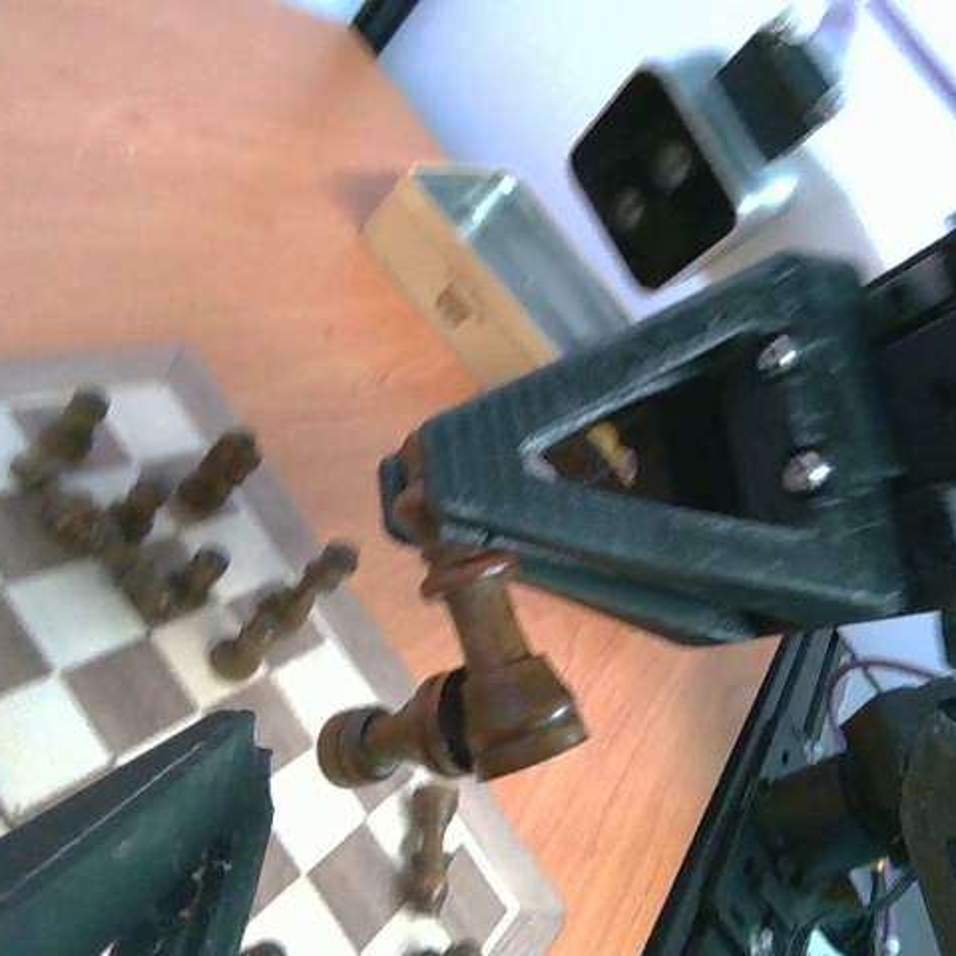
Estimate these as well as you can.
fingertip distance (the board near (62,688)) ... 19.9 centimeters
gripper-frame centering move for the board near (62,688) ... left by 15.2 centimeters, down by 7.7 centimeters
